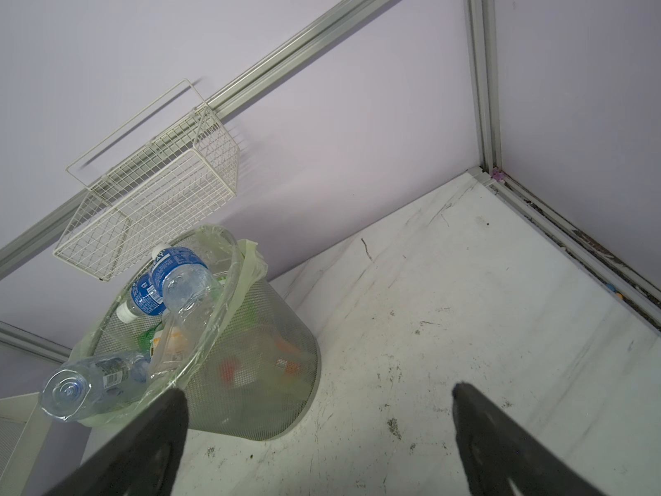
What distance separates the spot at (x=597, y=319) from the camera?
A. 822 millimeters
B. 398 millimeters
B.
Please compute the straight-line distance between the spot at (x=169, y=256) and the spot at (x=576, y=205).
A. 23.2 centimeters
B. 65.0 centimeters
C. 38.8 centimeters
B.
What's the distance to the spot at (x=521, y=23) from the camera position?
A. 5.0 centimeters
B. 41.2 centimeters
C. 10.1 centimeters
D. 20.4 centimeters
B.
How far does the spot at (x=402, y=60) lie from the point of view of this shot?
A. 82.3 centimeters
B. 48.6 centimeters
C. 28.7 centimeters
B.
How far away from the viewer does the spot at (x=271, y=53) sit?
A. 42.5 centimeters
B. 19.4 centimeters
A.
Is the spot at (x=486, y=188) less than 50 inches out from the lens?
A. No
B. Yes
B.
